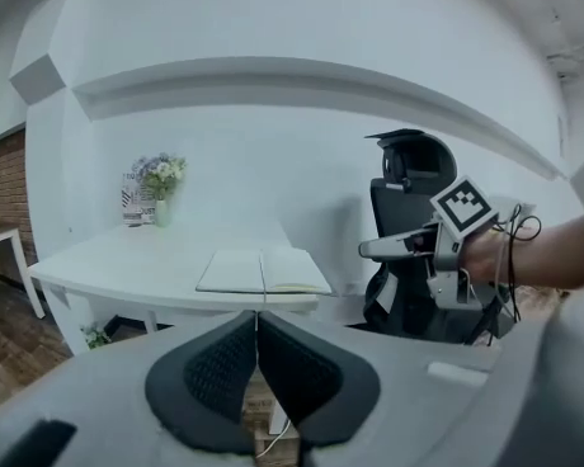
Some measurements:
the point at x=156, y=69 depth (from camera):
52.4 cm
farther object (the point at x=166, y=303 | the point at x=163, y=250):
the point at x=163, y=250
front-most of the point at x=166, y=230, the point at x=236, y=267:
the point at x=236, y=267
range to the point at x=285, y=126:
82.1 cm
